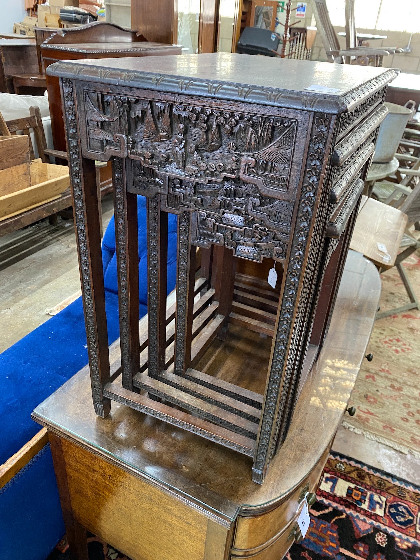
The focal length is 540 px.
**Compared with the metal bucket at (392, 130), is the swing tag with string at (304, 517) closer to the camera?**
yes

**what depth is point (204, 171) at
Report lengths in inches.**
28.8 inches

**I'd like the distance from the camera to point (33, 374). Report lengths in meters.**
1.231 meters

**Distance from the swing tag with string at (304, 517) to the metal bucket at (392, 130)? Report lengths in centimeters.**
170.2 centimeters

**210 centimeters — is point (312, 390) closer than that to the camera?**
yes

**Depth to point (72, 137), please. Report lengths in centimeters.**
78.4 centimeters

